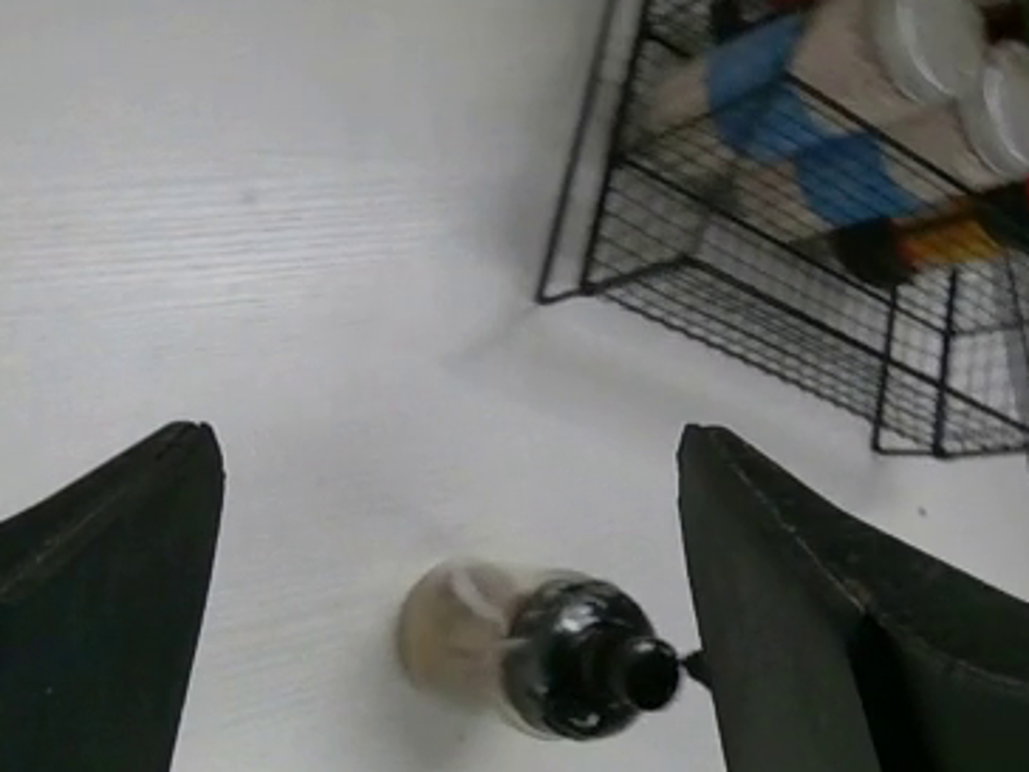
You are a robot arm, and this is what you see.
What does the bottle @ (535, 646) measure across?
about 5.9 cm
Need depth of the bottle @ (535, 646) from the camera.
about 39.7 cm
